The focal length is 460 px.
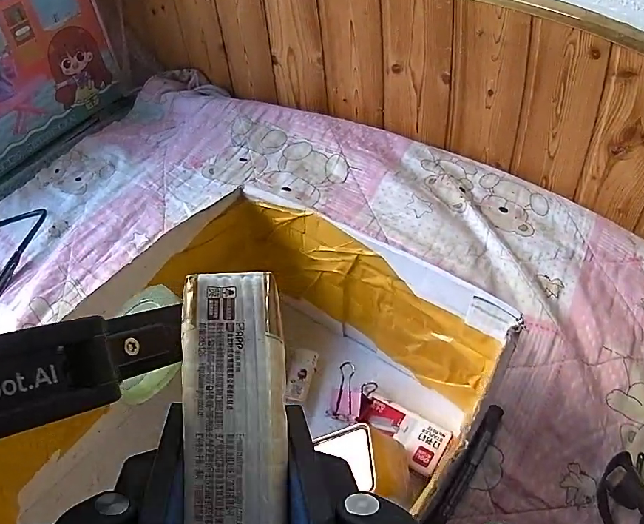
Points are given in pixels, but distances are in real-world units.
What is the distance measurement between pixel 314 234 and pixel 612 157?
0.384m

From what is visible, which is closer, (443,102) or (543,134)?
(543,134)

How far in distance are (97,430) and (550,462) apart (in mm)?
354

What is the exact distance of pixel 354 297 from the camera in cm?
34.1

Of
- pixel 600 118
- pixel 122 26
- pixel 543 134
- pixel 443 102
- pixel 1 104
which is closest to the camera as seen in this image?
pixel 600 118

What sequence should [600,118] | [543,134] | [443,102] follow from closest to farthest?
[600,118] → [543,134] → [443,102]

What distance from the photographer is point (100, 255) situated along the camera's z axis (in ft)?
1.535

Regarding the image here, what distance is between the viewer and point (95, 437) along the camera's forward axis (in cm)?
30.4

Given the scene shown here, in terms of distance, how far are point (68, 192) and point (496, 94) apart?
0.574 m

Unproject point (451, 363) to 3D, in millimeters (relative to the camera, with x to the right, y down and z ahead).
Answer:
(93, 69, 309)

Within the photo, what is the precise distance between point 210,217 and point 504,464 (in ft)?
0.944

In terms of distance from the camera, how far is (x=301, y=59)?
0.611 metres

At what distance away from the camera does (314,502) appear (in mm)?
80

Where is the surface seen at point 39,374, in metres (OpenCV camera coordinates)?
(-0.052, 0.021, 0.072)

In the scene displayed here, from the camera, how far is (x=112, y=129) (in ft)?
2.224

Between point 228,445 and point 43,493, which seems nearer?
point 228,445

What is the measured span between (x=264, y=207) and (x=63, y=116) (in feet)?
1.956

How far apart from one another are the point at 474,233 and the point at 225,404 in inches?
16.78

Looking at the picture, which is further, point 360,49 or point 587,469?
point 360,49

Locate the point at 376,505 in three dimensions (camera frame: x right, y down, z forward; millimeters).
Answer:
(12, 46, 79)

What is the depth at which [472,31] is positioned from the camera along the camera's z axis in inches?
17.93

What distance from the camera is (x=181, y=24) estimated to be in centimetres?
67.1

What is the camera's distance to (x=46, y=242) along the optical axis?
0.489 m
